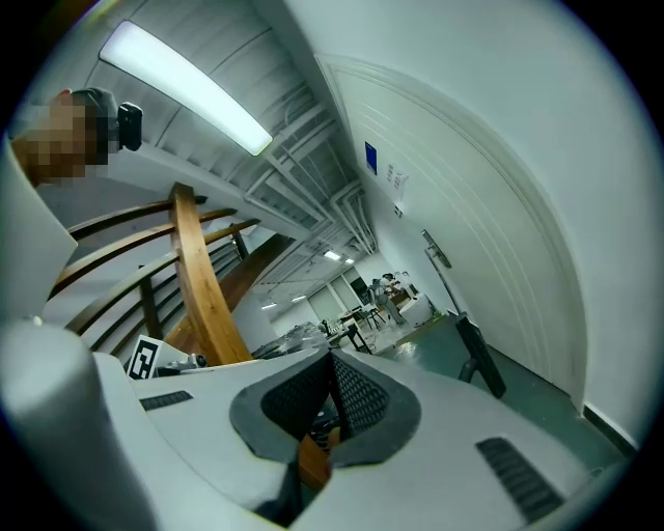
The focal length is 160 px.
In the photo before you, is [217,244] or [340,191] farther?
[217,244]

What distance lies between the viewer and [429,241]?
1.08 meters

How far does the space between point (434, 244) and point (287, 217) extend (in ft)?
6.32

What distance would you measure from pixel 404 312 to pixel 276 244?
2814mm

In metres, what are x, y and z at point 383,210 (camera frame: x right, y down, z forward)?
(0.679, -0.785, 1.957)

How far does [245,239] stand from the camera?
3571mm

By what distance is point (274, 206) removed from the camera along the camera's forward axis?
6.710 ft

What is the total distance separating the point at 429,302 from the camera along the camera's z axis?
9.782ft

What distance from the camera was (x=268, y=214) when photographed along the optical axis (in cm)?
176.7

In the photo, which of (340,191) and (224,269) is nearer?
(340,191)

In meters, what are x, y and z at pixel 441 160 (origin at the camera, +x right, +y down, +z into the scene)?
(0.459, -0.458, 0.502)

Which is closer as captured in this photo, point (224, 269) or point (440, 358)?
point (440, 358)

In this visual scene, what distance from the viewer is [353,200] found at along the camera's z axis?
2384 mm

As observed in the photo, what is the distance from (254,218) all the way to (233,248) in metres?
2.01

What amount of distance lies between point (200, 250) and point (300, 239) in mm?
2055

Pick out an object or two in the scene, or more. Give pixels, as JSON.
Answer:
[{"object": "nozzle", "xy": [478, 357]}]

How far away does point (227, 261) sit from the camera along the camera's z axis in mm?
2873

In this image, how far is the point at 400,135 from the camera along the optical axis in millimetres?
601
